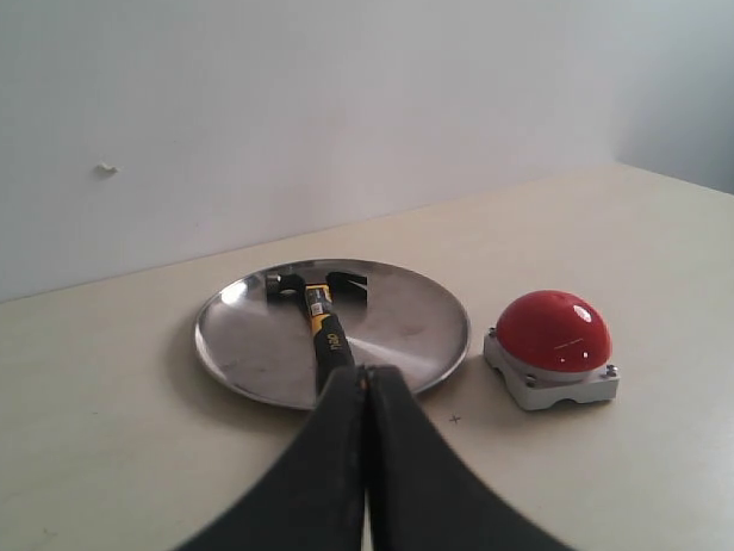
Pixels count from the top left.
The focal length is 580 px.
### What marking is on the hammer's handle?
The black handle has a yellow-orange section near the head and small light lettering.

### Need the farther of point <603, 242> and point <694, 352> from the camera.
point <603, 242>

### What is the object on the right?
A red dome push button on a white base

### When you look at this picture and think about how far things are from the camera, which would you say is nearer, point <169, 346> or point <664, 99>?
point <169, 346>

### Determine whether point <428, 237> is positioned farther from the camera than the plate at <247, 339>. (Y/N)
Y

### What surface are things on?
They are on a plain, light beige tabletop.

